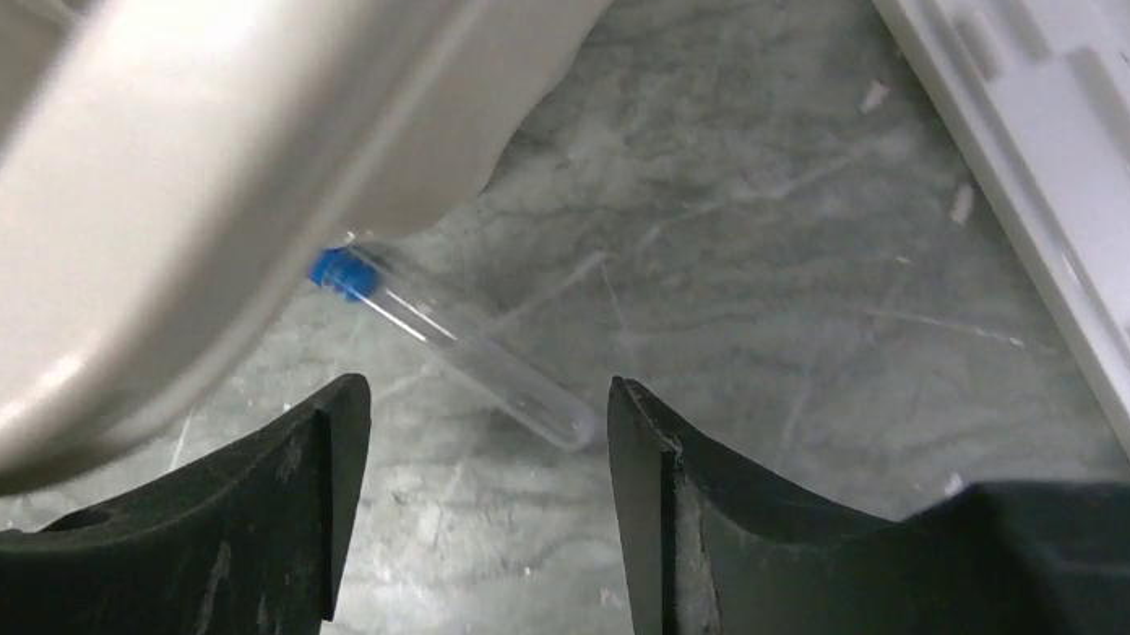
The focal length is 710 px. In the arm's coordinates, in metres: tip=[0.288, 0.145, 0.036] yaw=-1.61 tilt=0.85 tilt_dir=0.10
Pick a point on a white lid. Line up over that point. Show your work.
White lid: pixel (1036, 12)
Spot straight below the gripper: (513, 378)
Offset right in the image ≈ 0.112 m
Offset up in the image ≈ 0.079 m
Image right, in the arm's axes = (cos(yaw), sin(yaw)) = (cos(-1.61), sin(-1.61)) = (-0.039, -0.999)
Image up, in the arm's axes = (-sin(yaw), cos(yaw)) = (0.999, -0.039)
Move = offset right × image right + offset up × image up = 0.112 × (-0.039, -0.999) + 0.079 × (0.999, -0.039) = (0.075, -0.115) m
New position = tip + move = (0.288, 0.145) + (0.075, -0.115) = (0.363, 0.030) m
Length of the move = √(0.075² + (-0.115)²) = 0.137 m
Already lined up (within 0.02 m)? 0.137 ≥ 0.02, so no
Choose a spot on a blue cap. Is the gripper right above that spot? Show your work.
Blue cap: pixel (338, 272)
Spot straight below the gripper: (513, 378)
Offset right in the image ≈ -0.042 m
Offset up in the image ≈ 0.027 m
Image right, in the arm's axes = (cos(yaw), sin(yaw)) = (cos(-1.61), sin(-1.61)) = (-0.039, -0.999)
Image up, in the arm's axes = (-sin(yaw), cos(yaw)) = (0.999, -0.039)
Move = offset right × image right + offset up × image up = -0.042 × (-0.039, -0.999) + 0.027 × (0.999, -0.039) = (0.029, 0.041) m
New position = tip + move = (0.288, 0.145) + (0.029, 0.041) = (0.317, 0.186) m
Length of the move = √(0.029² + 0.041²) = 0.050 m
Lined up (within 0.02 m)? 0.050 ≥ 0.02, so no
